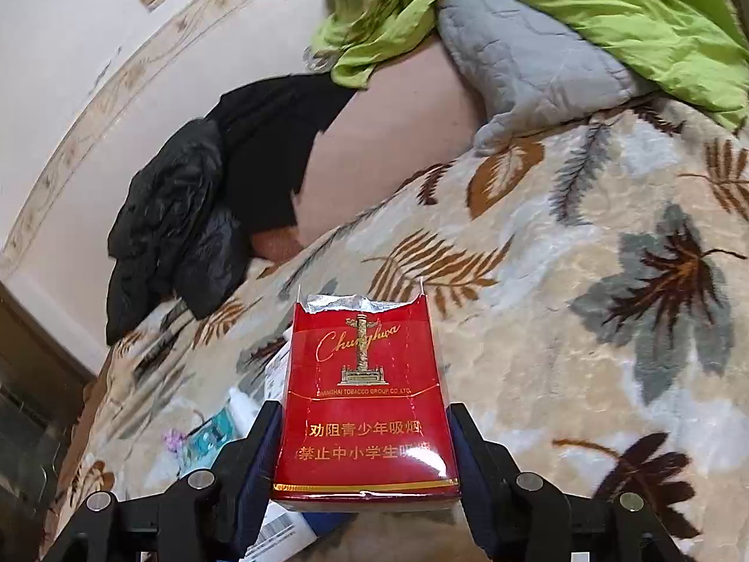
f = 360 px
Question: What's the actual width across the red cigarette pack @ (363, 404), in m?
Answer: 0.050 meters

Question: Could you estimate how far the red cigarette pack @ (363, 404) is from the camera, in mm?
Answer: 108 millimeters

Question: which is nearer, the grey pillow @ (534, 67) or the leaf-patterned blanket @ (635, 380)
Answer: the leaf-patterned blanket

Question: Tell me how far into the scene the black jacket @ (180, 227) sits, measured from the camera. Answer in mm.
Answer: 547 millimeters

